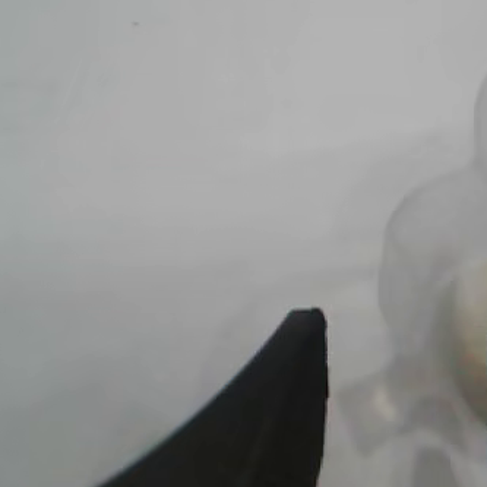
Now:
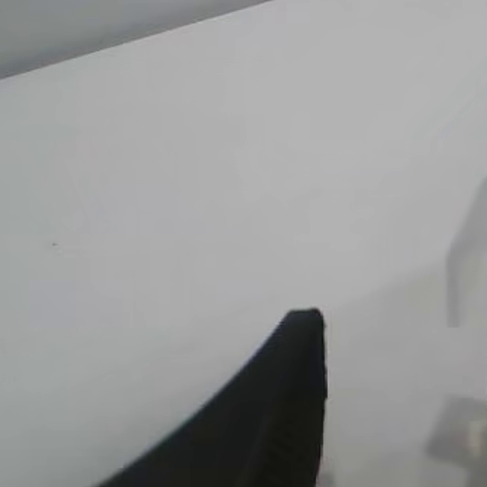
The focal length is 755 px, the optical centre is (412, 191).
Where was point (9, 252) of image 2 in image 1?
[95, 23]
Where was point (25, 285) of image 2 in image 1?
[108, 51]
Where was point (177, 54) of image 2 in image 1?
out of view
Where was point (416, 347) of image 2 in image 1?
[424, 160]
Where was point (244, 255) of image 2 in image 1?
[294, 66]
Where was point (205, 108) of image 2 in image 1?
out of view
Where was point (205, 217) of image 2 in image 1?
[264, 31]
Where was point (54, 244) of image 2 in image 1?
[134, 25]
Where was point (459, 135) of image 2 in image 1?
out of view
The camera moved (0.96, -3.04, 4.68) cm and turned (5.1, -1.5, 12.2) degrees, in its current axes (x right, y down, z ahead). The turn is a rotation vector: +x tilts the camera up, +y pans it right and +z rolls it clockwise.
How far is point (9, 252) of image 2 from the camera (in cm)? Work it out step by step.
Match in image 1: (95, 23)
Lens distortion: small
Corrected for the turn = (95, 23) rotated by (-5.1, 1.5, -12.2) degrees = (101, 160)
Shift in x = 101 - 9 = 92 px
Pixels from centre = 101 - 412 = -311 px
Depth = (focal length * move right - pixels from centre * move ahead) / shift = (755 * 0.96 - (-311) * 4.68) / 92 = (724.8 - (-1455.48)) / 92 = 2180.28 / 92 = 23.7 cm
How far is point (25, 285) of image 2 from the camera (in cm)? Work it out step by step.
Match in image 1: (108, 51)
Lens distortion: small
Corrected for the turn = (108, 51) rotated by (-5.1, 1.5, -12.2) degrees = (118, 184)
Shift in y = 184 - 285 = -101 px
Pixels from centre = 184 - 191 = -7 px
Depth = (focal length * move down - pixels from centre * move ahead) / shift = (755 * (-3.04) - (-7) * 4.68) / (-101) = (-2295.2 - (-32.76)) / (-101) = -2262.44 / (-101) = 22.4 cm
